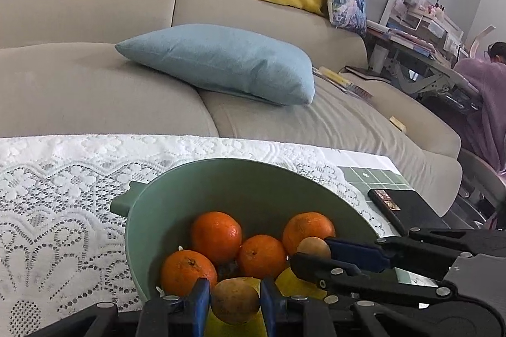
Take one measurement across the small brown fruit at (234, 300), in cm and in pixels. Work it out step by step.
Real size ~ 2.3 cm
Edge pixels: (233, 279), (236, 325)
Size in the image = sqrt((236 - 233)**2 + (325 - 279)**2) = 46 px
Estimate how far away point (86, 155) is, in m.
0.35
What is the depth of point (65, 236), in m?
0.25
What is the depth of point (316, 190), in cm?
27.3
